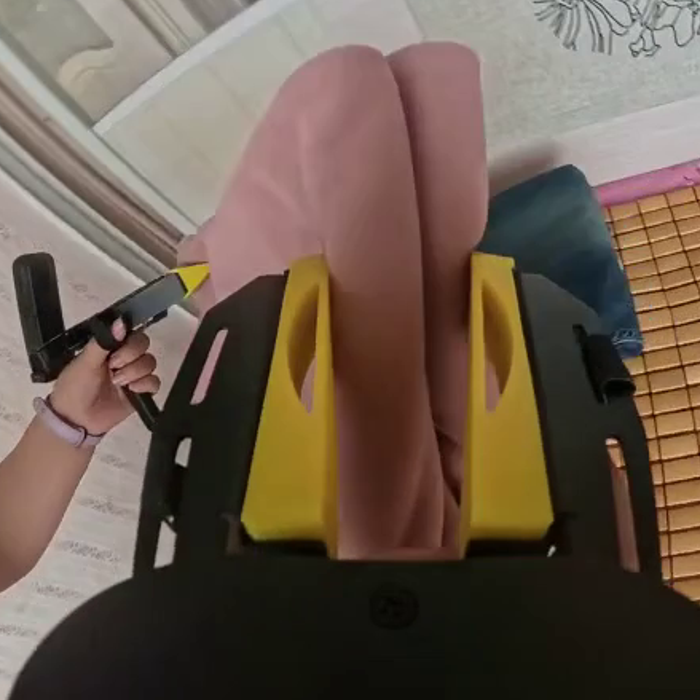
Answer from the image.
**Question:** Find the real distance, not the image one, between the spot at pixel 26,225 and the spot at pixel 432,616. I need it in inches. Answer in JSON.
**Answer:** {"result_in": 47.9}

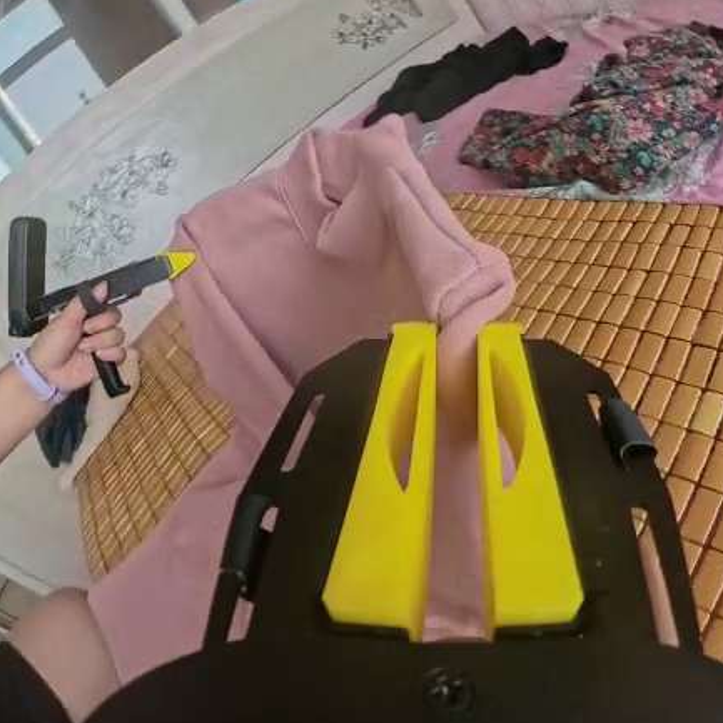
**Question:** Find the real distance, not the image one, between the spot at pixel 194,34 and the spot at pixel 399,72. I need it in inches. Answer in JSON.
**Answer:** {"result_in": 32.0}

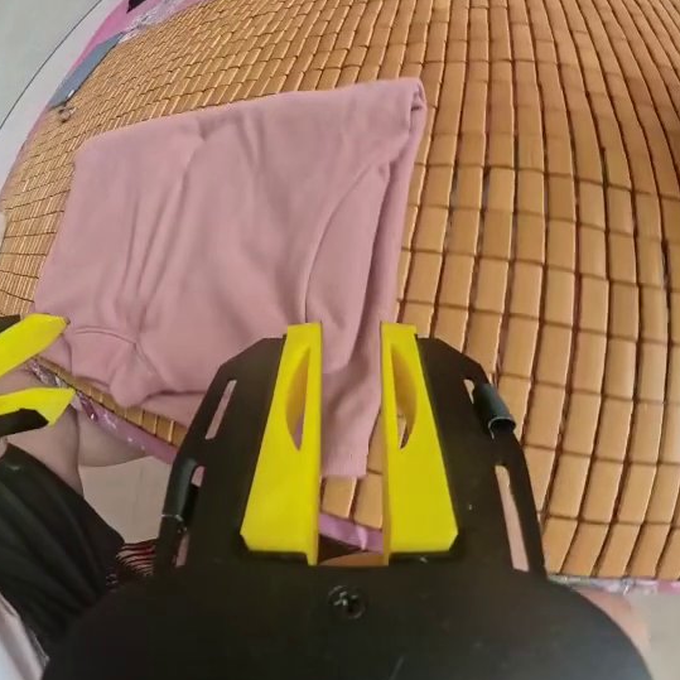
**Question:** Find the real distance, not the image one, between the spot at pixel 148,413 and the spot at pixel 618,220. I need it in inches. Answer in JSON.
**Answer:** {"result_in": 20.5}

